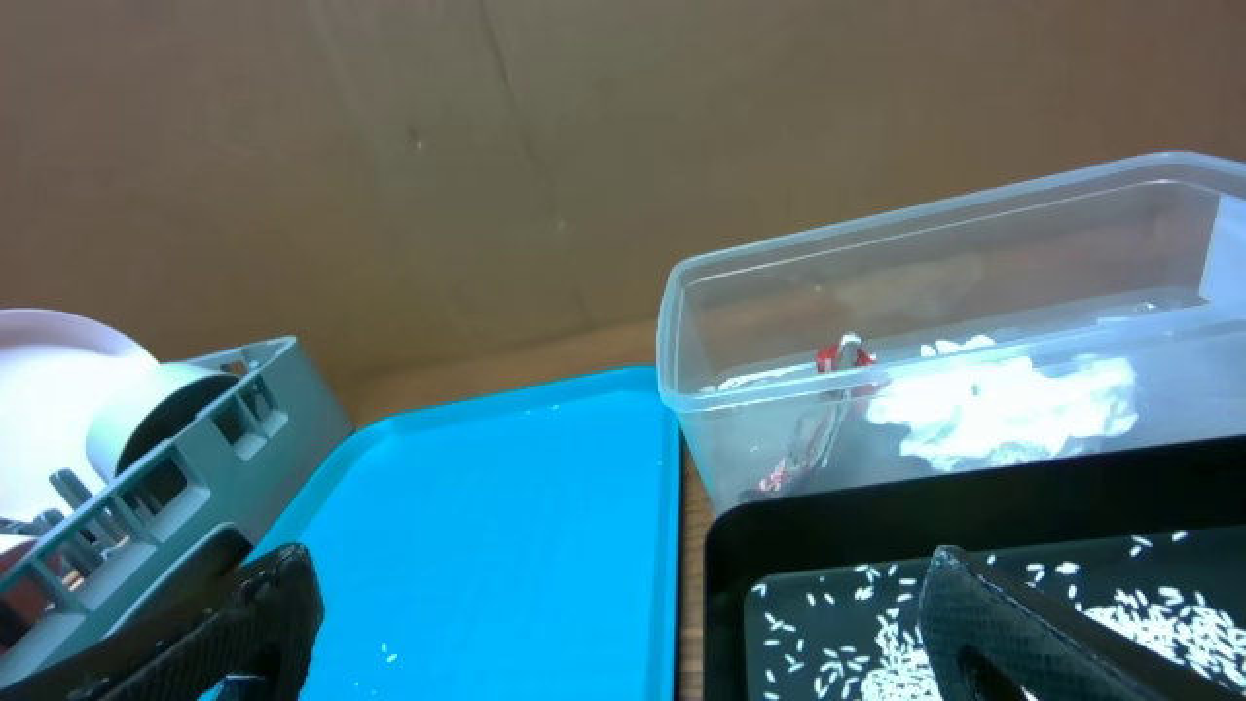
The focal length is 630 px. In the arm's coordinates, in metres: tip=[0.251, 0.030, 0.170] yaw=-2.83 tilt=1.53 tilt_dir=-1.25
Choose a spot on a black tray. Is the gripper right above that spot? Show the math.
Black tray: pixel (1153, 489)
Going straight down, the gripper lands: below the image
Gap right in the image ≈ 0.189 m
Gap up in the image ≈ 0.141 m
Image right, in the arm's axes = (cos(yaw), sin(yaw)) = (cos(-2.83), sin(-2.83)) = (-0.952, -0.307)
Image up, in the arm's axes = (-sin(yaw), cos(yaw)) = (0.307, -0.952)
Move = gap right × image right + gap up × image up = 0.189 × (-0.952, -0.307) + 0.141 × (0.307, -0.952) = (-0.137, -0.192) m
New position = tip + move = (0.251, 0.030) + (-0.137, -0.192) = (0.114, -0.162) m
Length of the move = √((-0.137)² + (-0.192)²) = 0.236 m
Lined up (within 0.02 m)? 0.236 ≥ 0.02, so no
